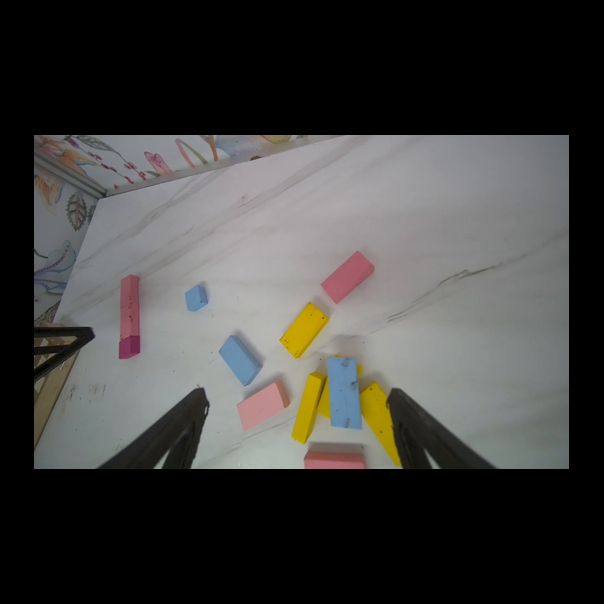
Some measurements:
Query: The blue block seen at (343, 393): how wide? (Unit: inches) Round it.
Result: 1 inch
